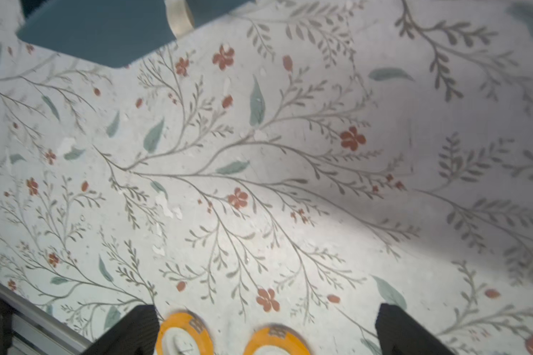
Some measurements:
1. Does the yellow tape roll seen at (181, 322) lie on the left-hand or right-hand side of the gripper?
left
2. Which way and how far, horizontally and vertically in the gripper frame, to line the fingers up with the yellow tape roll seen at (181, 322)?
left by 73 millimetres, down by 102 millimetres
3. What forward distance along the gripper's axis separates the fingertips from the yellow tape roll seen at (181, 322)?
roughly 70 millimetres
